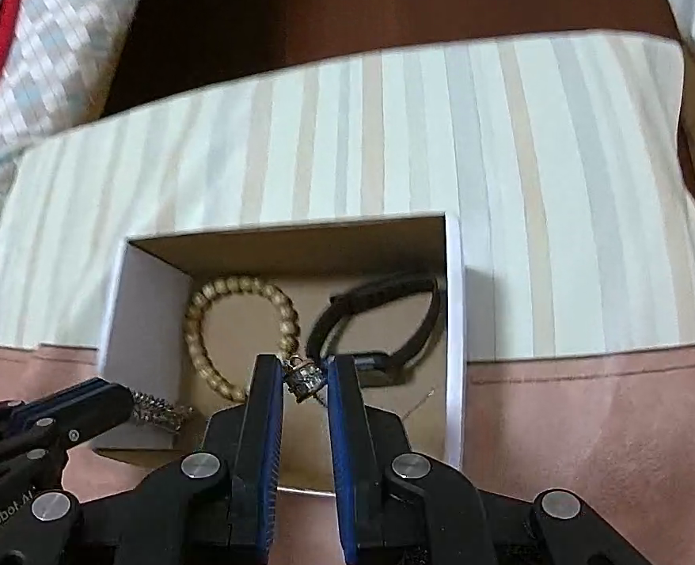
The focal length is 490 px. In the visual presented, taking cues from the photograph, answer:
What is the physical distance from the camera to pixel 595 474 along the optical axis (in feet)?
0.700

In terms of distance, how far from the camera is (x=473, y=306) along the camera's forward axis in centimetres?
25.7

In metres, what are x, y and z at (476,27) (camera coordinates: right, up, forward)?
(0.261, 0.488, 0.834)

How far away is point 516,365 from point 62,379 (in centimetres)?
30.6

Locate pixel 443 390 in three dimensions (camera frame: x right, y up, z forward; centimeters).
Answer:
(5.0, -5.6, 24.8)

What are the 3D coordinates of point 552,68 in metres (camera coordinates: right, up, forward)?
(0.140, 0.138, 0.282)

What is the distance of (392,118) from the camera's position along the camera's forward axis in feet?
0.999

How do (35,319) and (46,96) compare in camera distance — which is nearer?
(35,319)

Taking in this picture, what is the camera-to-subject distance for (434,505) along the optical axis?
0.068 meters

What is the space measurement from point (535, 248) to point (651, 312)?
0.076m

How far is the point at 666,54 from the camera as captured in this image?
28.7 cm

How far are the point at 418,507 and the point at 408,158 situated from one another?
24.9cm

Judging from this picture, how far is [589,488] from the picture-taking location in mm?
212

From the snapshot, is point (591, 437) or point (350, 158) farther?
point (350, 158)

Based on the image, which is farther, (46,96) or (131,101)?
(131,101)

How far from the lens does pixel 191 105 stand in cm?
36.1

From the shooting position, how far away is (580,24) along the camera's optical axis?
77.3 centimetres

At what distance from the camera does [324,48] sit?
0.920m

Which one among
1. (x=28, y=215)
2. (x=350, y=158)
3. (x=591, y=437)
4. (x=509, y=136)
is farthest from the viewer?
(x=28, y=215)

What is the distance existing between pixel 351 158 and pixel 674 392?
23.9 cm

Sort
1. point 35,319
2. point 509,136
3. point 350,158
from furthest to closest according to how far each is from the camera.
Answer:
1. point 35,319
2. point 350,158
3. point 509,136

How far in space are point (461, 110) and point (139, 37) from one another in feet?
3.884

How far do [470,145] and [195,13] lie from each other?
1.106 meters
